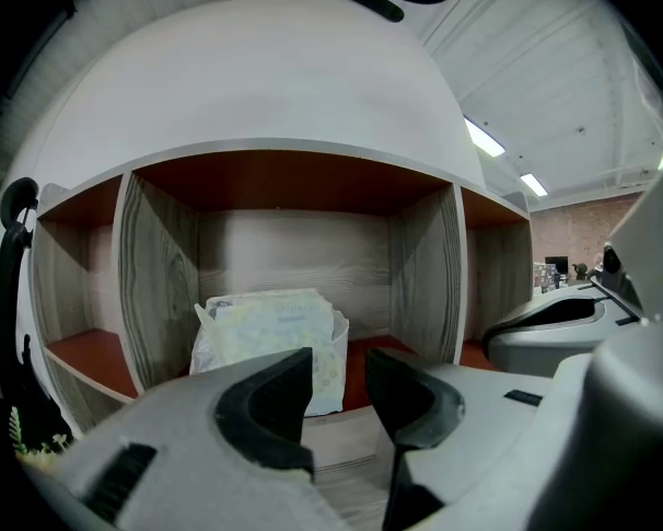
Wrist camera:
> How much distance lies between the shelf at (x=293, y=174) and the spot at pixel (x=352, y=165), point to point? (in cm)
5
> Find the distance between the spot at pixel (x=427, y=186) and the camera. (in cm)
15
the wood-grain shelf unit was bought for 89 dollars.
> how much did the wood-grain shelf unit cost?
it cost 89 dollars.
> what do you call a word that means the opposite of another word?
an antonym
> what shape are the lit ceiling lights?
they're rectangular panels.
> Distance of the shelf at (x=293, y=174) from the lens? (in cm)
14
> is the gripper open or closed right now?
it's open
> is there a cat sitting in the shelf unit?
no, there's no cat in the shelf unit.
